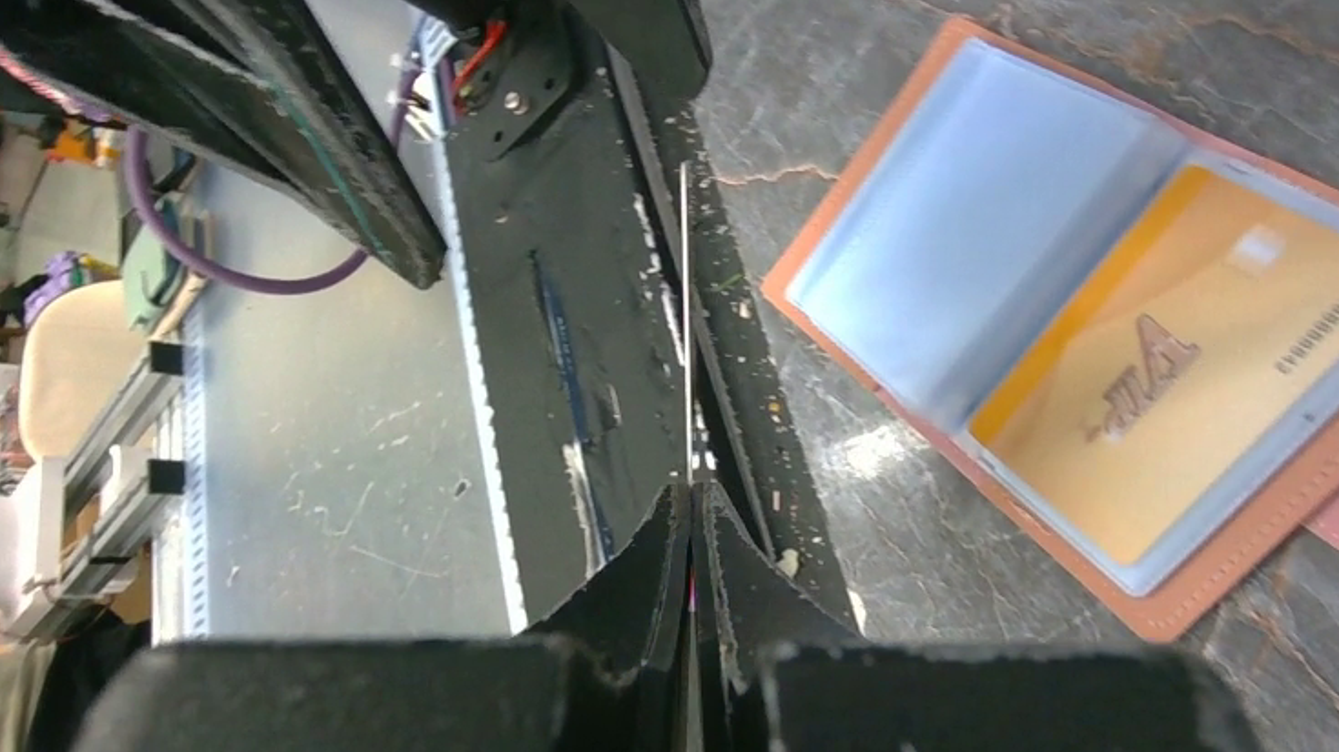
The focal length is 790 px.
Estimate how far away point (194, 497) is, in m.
0.608
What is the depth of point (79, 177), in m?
4.760
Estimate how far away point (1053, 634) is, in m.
0.203
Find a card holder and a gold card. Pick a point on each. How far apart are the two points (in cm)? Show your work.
Card holder: at (1028, 190), depth ≈ 21.2 cm
Gold card: at (1232, 299), depth ≈ 18.0 cm
Offset across the image ≈ 4.8 cm
Depth offset = 21.2 − 18.0 = 3.2 cm
Total distance = √(offset across the image² + depth offset²) = √(4.8² + 3.2²) = 5.8 cm
